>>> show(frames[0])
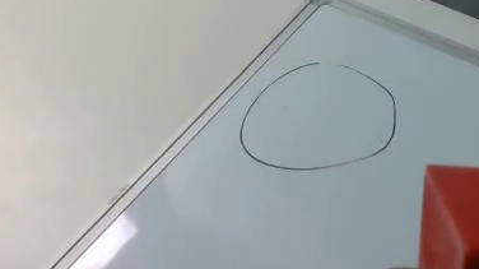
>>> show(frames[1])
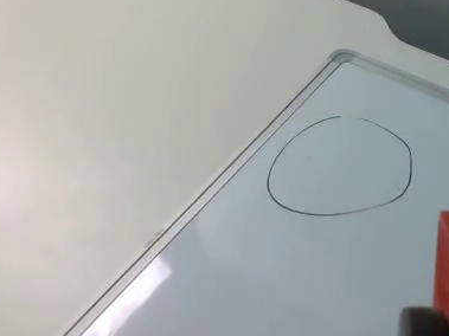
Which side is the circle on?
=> right
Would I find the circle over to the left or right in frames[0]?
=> right
